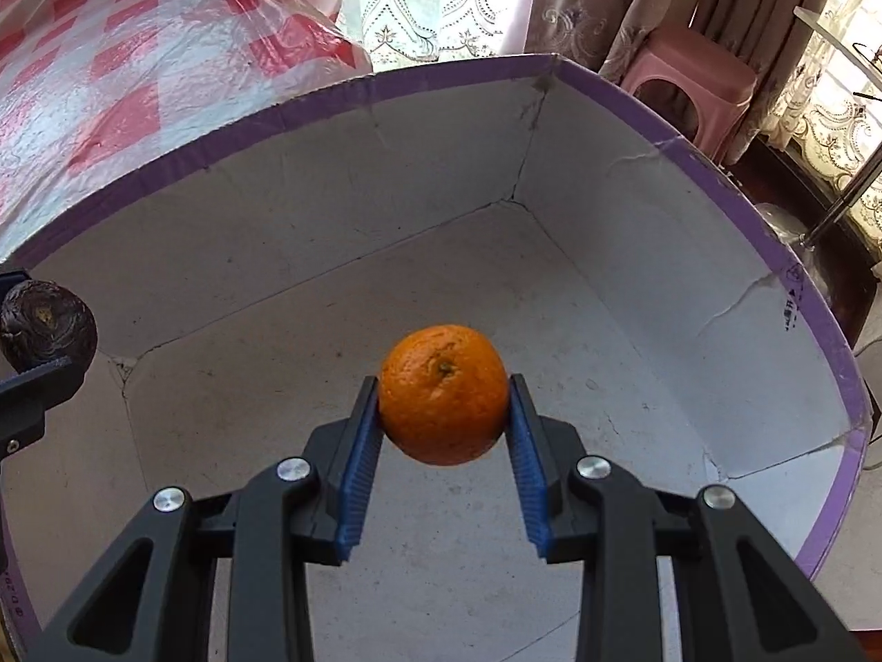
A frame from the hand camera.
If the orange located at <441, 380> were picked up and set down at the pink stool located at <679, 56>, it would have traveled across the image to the right.
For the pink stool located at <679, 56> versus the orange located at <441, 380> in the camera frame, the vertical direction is up.
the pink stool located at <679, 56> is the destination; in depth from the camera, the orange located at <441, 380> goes farther
